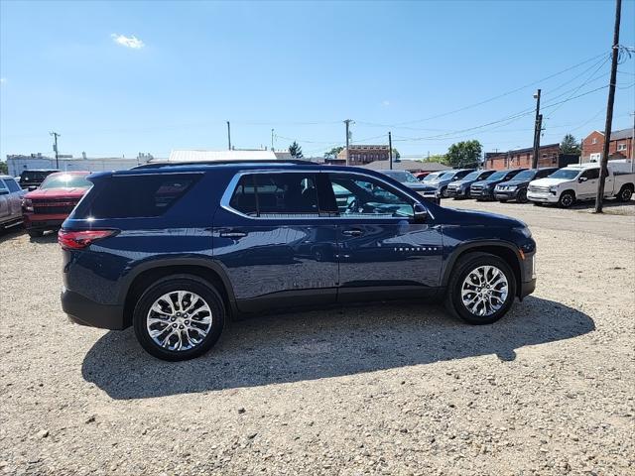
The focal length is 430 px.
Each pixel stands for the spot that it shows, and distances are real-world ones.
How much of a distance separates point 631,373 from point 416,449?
2149 mm

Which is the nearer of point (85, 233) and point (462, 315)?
point (85, 233)

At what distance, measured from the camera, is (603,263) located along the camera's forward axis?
7.44 m

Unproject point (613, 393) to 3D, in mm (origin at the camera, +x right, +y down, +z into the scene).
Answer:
(2198, 1152, 3170)

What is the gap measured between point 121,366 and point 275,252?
5.55 feet

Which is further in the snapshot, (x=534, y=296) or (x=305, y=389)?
(x=534, y=296)

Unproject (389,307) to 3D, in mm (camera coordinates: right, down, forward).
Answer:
(856, 832, 5082)

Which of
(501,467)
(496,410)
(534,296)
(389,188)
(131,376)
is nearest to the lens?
(501,467)

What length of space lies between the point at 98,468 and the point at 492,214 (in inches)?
166

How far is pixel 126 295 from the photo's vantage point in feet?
12.2

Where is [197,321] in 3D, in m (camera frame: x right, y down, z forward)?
(-1.07, 0.75, 3.82)

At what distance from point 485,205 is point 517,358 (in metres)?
18.3

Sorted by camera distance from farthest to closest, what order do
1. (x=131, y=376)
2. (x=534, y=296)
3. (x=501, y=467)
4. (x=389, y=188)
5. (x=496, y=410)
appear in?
(x=534, y=296)
(x=389, y=188)
(x=131, y=376)
(x=496, y=410)
(x=501, y=467)

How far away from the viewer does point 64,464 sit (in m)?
2.53

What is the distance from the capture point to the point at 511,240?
177 inches

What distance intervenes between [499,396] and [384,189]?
214cm

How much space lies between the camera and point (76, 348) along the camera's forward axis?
165 inches

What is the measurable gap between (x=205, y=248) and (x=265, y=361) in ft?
3.72

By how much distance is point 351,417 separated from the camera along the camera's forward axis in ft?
9.59

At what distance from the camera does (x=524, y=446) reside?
2.59m

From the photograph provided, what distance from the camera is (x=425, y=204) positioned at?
4359 mm

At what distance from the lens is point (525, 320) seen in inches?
184
